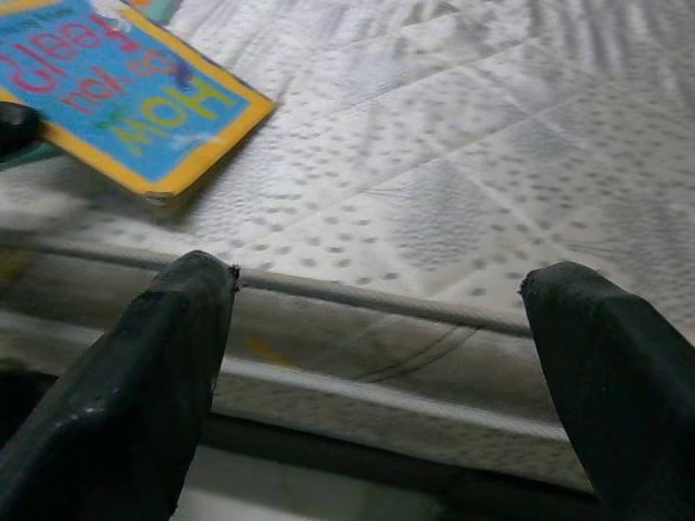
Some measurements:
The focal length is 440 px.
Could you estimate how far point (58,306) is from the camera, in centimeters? Roughly 31.9 centimeters
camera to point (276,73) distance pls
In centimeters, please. Roughly 43.1 centimeters
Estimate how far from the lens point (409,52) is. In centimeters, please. Roughly 45.1 centimeters
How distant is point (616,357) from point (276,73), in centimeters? Roughly 42.7 centimeters
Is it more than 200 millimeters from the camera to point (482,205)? Yes
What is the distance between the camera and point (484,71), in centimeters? Roughly 42.9 centimeters
